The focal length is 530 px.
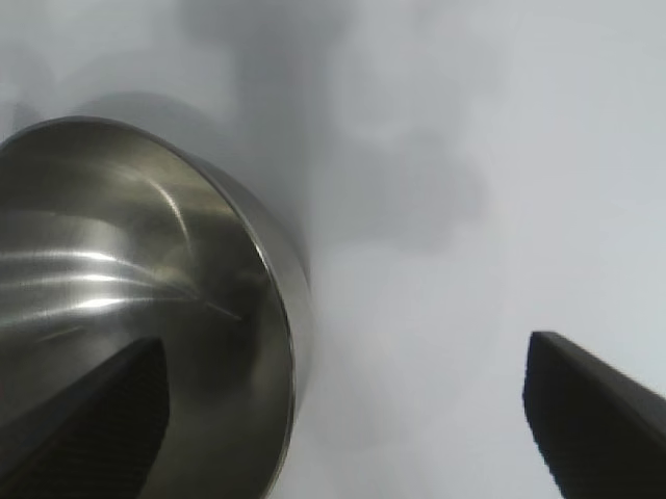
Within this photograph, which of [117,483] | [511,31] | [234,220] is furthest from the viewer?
[234,220]

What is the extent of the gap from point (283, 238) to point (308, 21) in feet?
0.425

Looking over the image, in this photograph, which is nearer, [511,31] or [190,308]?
[511,31]

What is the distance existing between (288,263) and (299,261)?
0.108 ft

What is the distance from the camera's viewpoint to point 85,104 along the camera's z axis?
35.8 cm

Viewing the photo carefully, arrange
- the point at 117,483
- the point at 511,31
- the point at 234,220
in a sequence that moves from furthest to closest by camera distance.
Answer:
the point at 234,220
the point at 511,31
the point at 117,483

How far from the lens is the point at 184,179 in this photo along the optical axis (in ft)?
1.028

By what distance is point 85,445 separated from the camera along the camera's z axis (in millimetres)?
86

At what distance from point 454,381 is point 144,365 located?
0.222 meters

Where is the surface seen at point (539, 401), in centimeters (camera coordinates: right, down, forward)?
(4.3, 3.5, 11.5)

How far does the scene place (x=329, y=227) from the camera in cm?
31.3

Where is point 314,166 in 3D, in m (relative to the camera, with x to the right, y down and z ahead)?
(-0.013, -0.042, 0.314)

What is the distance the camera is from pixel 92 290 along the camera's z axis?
0.332 m

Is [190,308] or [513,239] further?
[190,308]

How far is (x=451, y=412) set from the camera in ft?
0.978

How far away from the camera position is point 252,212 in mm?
241

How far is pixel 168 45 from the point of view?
33.8 cm

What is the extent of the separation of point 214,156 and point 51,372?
0.516 feet

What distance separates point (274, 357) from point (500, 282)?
0.137 m

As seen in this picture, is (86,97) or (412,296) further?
(86,97)

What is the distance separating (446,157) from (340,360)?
0.132 meters

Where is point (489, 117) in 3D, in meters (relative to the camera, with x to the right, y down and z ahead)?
(0.081, -0.063, 0.284)

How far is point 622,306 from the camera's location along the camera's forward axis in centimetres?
26.9
